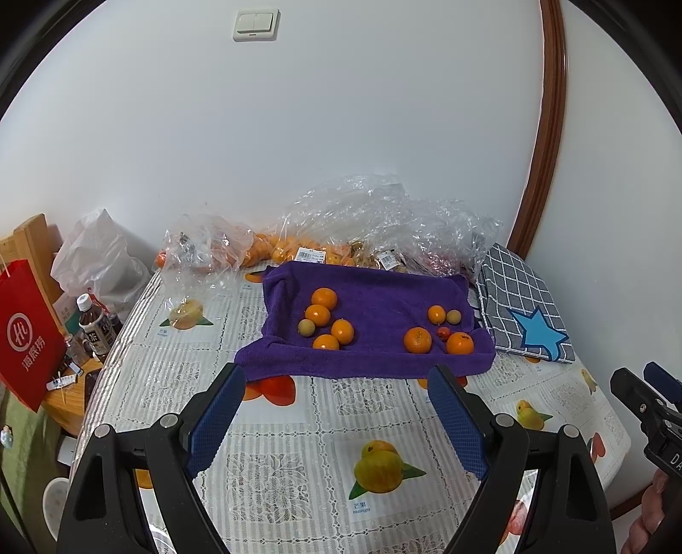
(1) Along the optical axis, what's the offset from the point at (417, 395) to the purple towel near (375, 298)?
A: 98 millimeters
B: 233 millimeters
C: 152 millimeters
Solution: C
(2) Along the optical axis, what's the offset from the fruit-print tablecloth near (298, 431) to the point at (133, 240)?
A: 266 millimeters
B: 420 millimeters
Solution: A
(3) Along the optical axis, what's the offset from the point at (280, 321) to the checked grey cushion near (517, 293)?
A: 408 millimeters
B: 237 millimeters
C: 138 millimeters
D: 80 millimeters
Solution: C
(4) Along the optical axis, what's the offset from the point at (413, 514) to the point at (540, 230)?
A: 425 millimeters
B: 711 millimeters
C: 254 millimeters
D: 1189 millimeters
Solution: A
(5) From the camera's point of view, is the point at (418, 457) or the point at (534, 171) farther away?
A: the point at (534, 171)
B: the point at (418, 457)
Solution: A
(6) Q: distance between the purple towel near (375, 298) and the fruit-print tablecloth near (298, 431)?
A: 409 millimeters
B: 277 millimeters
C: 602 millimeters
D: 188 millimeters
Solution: B
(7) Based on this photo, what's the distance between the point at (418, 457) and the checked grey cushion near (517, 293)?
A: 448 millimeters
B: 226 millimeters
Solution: A
